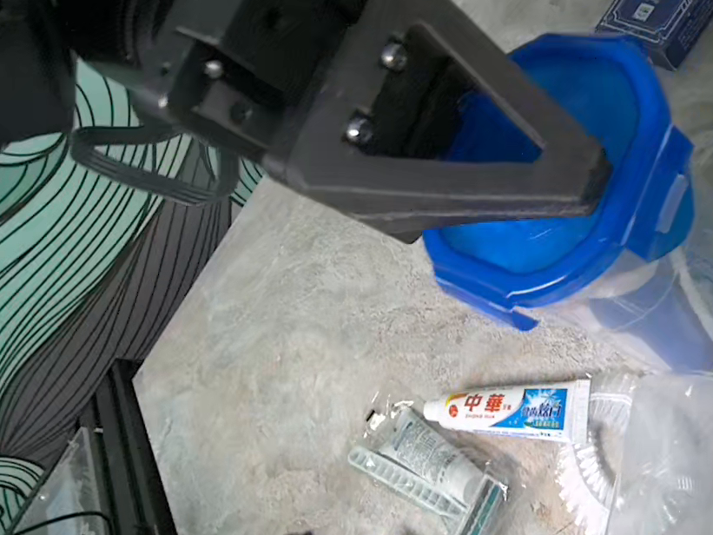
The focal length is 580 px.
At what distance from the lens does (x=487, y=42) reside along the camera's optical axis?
15.1 centimetres

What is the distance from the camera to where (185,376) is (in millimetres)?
600

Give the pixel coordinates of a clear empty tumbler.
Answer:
(709,510)

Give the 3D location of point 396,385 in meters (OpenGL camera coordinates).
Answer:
(0.029, -0.070, -0.388)

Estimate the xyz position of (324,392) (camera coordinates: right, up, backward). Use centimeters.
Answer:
(-1.7, -8.1, -44.0)

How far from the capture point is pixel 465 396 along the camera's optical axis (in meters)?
0.325

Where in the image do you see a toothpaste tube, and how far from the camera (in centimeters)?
(511, 411), 29.8 centimeters

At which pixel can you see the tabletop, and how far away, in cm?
(304, 330), 48.5 cm

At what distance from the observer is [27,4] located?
20.6 centimetres

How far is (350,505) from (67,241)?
413mm

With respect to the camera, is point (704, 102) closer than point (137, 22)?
No

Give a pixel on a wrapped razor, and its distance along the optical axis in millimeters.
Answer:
(470, 510), 296 millimeters

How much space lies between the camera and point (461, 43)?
152mm

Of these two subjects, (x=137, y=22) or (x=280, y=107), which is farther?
(x=137, y=22)

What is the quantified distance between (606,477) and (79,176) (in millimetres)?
552

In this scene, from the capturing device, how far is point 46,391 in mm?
716

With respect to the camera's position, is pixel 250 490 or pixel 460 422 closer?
pixel 460 422

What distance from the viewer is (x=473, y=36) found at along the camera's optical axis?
15.2 cm

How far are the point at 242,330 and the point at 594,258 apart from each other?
0.440 metres

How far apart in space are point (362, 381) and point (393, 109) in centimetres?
27.4

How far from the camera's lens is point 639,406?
0.257 meters
